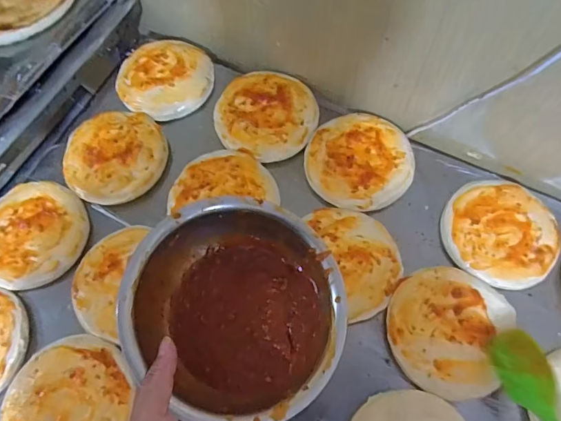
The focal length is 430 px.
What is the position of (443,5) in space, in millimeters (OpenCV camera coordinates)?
(170, -213, 451)

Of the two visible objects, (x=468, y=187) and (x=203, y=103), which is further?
(x=203, y=103)

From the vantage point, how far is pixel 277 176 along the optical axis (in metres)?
0.625

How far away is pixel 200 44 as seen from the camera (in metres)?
0.736

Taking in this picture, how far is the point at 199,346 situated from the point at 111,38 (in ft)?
1.728

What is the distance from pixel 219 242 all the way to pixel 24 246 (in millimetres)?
302

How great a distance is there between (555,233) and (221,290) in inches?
17.33

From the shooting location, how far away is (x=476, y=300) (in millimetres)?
530

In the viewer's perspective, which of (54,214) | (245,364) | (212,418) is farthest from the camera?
(54,214)

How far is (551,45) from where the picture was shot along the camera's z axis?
41.9 centimetres

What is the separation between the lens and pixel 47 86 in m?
0.640

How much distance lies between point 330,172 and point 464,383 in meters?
0.308

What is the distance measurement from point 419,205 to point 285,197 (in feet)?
0.614

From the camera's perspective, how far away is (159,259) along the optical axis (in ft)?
1.274

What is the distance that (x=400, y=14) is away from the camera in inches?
19.33

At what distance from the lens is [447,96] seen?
55.0cm

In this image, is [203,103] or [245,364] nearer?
[245,364]

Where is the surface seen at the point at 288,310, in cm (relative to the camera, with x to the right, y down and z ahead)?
(0.7, 9.8, 42.4)

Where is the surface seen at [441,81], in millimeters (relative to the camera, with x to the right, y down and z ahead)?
(200, -159, 536)

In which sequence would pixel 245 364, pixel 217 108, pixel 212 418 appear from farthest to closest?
pixel 217 108
pixel 245 364
pixel 212 418

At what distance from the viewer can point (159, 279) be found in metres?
0.405

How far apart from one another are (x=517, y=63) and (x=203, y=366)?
44.3cm

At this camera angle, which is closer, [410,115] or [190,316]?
[190,316]
